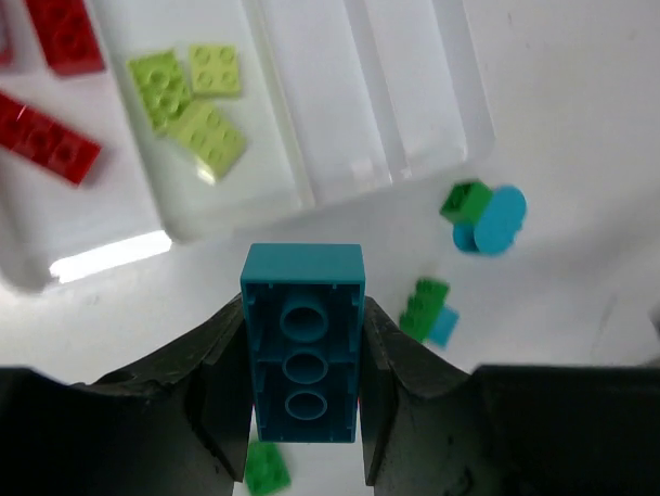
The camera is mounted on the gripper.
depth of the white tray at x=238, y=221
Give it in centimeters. 31.6 centimeters.
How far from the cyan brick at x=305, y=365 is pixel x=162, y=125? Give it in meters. 0.217 meters.
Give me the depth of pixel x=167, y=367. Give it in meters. 0.080 meters.
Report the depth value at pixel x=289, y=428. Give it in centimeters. 13.8 centimeters.
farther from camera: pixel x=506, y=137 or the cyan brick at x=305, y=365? Pixel x=506, y=137.
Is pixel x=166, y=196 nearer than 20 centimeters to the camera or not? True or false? False.
